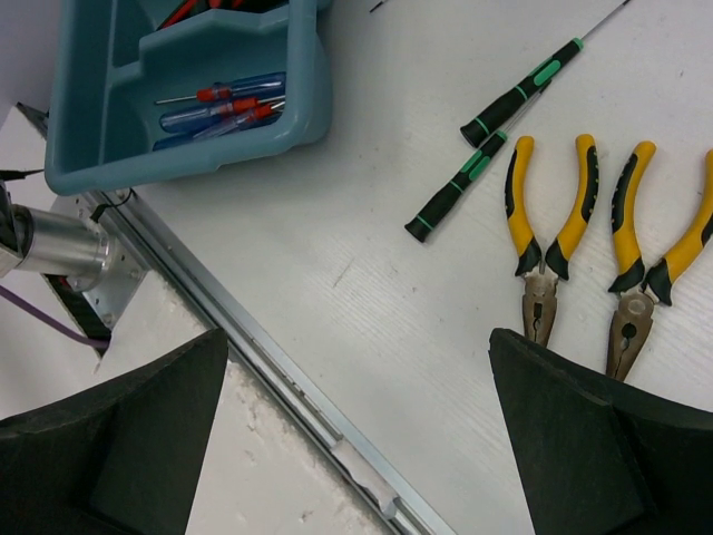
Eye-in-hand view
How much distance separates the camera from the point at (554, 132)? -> Around 305 mm.
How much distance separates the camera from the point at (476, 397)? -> Around 307 mm.
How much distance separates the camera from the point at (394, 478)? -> Around 328 mm.
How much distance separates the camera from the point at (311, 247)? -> Around 382 mm.
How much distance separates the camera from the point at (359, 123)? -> Around 376 mm.
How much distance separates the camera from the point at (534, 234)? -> Around 302 mm.
